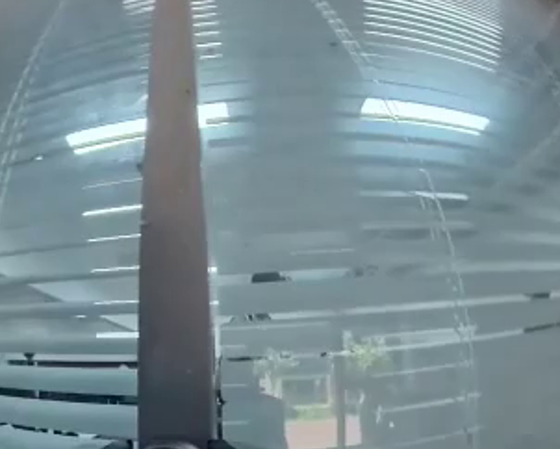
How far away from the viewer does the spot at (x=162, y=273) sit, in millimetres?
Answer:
roughly 114 mm
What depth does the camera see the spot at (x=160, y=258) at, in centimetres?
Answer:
roughly 11.7 cm
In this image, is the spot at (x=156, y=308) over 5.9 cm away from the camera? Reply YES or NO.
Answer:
YES
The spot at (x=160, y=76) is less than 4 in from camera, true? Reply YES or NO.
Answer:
NO
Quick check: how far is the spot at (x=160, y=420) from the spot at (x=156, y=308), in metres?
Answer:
roughly 0.047 m
